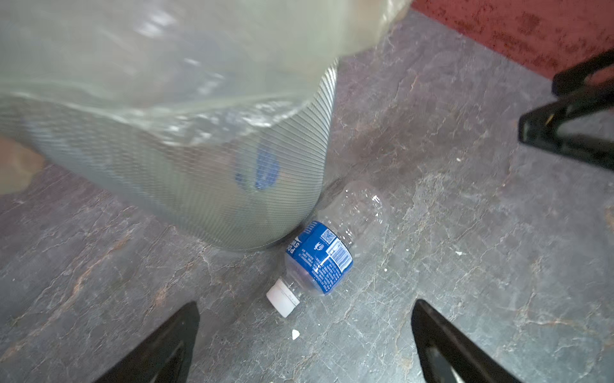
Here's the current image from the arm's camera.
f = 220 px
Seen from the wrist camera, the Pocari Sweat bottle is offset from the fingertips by 1.6 cm right.
